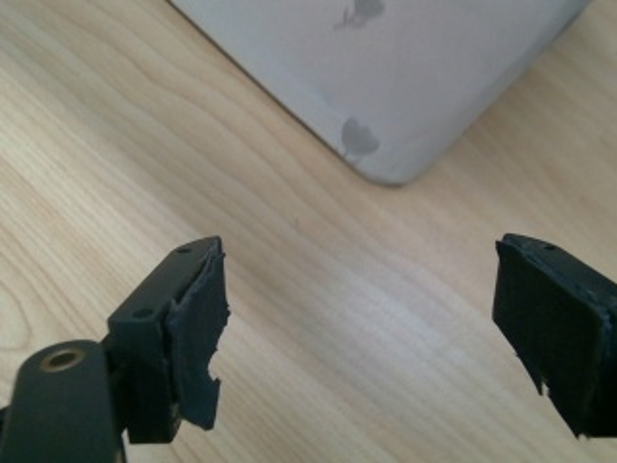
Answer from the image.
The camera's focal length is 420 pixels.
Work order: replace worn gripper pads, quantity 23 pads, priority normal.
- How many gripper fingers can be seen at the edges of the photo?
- Two gripper fingers can be seen.
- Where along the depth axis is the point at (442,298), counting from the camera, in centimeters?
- 19.2 centimeters
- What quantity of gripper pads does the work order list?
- The work order lists 23 pads.
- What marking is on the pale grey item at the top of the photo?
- It has darker grey shapes that look like small hearts or leaves.
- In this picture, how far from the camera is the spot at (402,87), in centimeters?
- 17.0 centimeters
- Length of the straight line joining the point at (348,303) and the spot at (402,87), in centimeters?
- 9.4 centimeters
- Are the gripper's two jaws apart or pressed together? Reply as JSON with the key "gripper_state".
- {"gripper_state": "apart"}
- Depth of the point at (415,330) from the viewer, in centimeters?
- 18.4 centimeters
